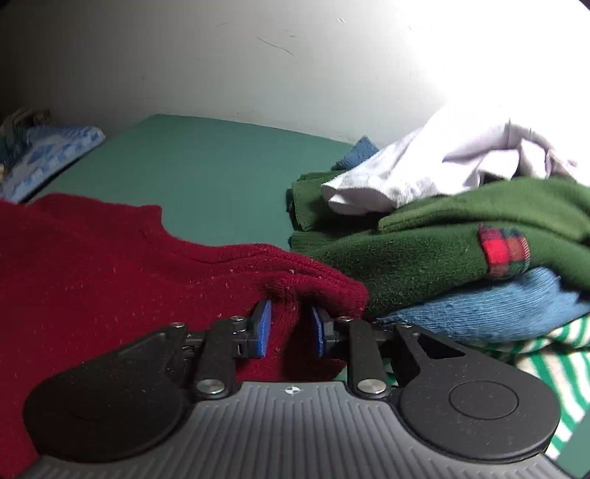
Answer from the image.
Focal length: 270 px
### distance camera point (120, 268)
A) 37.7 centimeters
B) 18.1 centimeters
B) 18.1 centimeters

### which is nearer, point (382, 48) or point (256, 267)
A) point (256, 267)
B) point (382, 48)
A) point (256, 267)

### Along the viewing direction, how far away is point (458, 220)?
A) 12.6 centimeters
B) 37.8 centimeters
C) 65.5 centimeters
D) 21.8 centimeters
A) 12.6 centimeters

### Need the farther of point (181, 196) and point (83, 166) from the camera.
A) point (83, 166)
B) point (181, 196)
A) point (83, 166)

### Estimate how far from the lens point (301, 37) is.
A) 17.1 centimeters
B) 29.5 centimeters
B) 29.5 centimeters

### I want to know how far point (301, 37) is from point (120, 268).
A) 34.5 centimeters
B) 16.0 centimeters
A) 34.5 centimeters

